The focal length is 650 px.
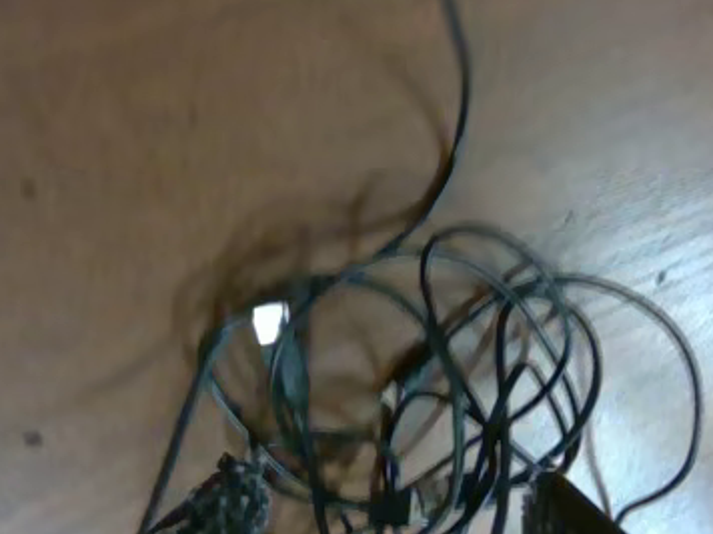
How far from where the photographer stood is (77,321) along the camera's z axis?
22.4cm

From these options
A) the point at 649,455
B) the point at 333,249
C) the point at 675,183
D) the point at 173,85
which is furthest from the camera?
the point at 649,455

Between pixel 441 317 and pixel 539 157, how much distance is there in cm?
7.5

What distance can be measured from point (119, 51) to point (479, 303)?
6.29 inches

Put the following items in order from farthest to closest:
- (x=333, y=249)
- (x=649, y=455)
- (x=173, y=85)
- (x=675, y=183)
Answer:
(x=649, y=455), (x=675, y=183), (x=333, y=249), (x=173, y=85)

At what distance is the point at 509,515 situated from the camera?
0.990 feet

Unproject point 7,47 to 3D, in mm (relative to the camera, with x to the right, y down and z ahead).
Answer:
(-102, -64, 198)

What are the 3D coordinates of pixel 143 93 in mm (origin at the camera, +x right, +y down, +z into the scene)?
(-67, -55, 211)

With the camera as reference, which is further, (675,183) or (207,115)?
(675,183)

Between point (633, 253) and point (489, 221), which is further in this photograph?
point (633, 253)

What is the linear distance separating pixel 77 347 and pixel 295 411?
0.266 ft

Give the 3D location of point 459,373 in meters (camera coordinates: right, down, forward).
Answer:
(0.044, 0.045, 0.271)

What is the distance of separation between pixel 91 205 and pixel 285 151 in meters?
0.065

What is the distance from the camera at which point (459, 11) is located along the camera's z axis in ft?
0.758

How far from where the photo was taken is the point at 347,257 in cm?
24.5

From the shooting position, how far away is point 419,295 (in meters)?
0.257

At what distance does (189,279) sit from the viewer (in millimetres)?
230

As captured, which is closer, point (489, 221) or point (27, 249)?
point (27, 249)

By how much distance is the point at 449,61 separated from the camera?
0.770ft

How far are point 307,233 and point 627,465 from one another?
20.6 centimetres

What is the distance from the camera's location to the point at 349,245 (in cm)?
24.3

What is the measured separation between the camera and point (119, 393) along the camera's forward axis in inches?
9.24

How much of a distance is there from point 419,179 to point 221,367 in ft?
0.331
